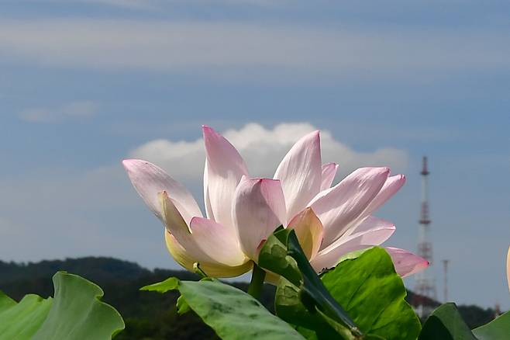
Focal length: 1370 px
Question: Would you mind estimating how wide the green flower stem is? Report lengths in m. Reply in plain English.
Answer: roughly 0.009m

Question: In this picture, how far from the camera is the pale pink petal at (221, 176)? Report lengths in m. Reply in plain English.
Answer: 0.988m.

